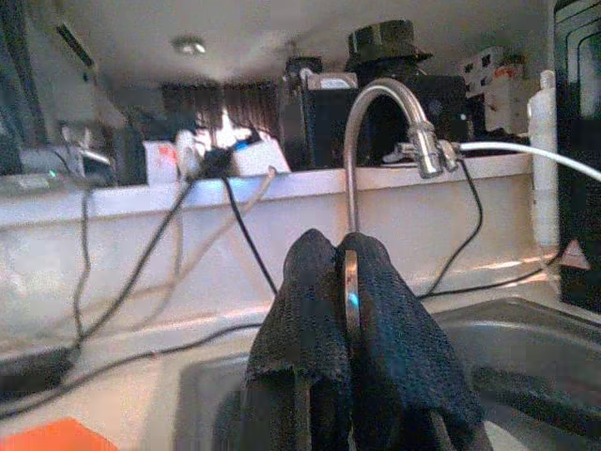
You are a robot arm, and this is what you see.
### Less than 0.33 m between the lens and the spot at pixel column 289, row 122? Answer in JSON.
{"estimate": false}

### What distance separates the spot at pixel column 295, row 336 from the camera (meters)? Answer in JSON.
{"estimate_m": 0.062}

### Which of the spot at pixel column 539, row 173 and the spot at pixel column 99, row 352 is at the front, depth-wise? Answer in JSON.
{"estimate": "spot at pixel column 99, row 352"}

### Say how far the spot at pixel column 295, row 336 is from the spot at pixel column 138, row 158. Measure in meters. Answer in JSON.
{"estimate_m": 0.559}

